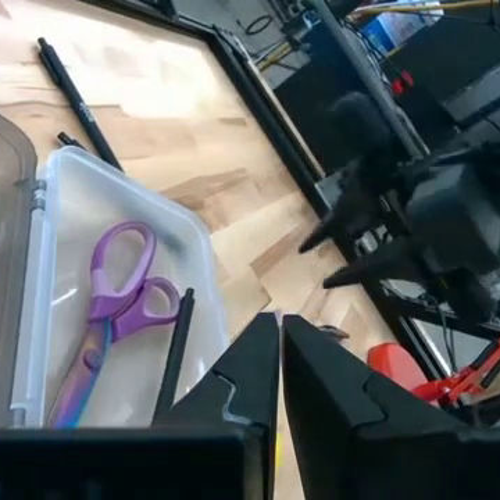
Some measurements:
Gripper should approach the black pen seen at (x=47, y=54). Up or down in the image?
a. up
b. down
a. up
Should the gripper move to the right or to the left in order to line up with the purple-handled scissors seen at (x=121, y=314)?
a. left
b. right
a. left
Hey, the place where the purple-handled scissors seen at (x=121, y=314) is: how would the black pen seen at (x=47, y=54) have to move to get there, in the camera's left/right, up/down and forward/back?
a. left 8 cm, down 19 cm and back 8 cm
b. right 8 cm, down 19 cm and back 8 cm
c. left 8 cm, up 19 cm and back 8 cm
d. right 8 cm, up 19 cm and back 8 cm
b. right 8 cm, down 19 cm and back 8 cm
